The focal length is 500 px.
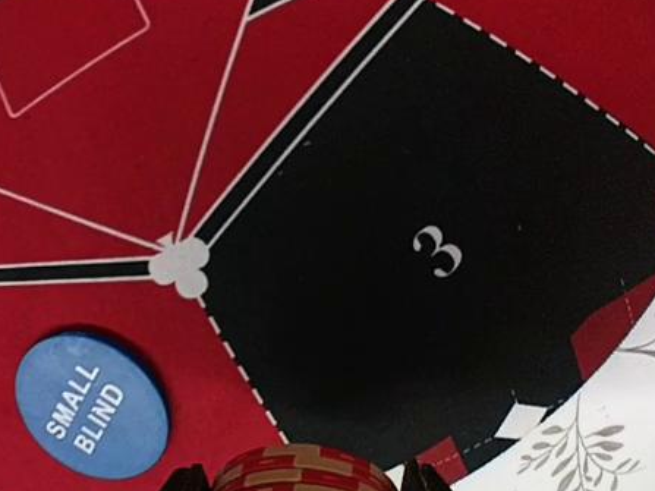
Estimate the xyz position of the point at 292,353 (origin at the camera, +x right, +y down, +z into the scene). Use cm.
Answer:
(-0.9, 2.8, 12.7)

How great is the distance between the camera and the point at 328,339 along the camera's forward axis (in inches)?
4.96

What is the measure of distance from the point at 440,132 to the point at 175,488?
0.10 meters

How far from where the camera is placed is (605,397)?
136 mm

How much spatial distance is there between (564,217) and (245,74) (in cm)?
8.9

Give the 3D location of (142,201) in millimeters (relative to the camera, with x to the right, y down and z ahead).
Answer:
(-45, -11, 117)

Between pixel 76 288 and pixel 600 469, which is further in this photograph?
pixel 600 469

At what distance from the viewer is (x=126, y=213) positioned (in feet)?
0.39

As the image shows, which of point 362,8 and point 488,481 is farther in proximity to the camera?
point 488,481

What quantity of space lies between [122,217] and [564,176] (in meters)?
0.11

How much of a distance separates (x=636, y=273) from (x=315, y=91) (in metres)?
0.10

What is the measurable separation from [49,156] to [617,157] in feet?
0.49

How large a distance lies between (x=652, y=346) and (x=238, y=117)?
0.14 meters

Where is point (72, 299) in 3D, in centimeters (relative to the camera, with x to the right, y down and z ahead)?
(-6.8, 1.5, 12.2)

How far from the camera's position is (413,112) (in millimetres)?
115

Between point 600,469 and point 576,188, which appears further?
point 600,469

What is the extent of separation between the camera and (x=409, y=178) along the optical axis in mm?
118

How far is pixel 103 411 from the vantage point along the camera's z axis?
125 millimetres

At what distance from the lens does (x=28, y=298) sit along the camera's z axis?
0.398 ft

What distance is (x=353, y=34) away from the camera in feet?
0.36

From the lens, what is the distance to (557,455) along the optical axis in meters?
0.14
